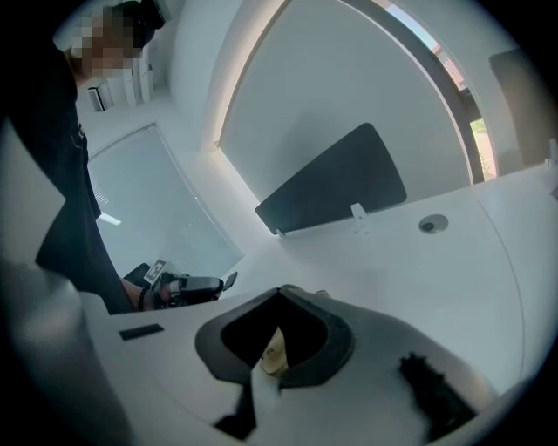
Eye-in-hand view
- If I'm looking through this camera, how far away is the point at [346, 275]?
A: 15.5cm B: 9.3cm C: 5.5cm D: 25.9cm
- D
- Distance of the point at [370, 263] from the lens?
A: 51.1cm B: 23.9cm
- B
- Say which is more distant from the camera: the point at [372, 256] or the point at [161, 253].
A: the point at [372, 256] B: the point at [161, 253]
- B
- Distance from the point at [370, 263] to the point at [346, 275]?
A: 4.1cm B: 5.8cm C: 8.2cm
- B
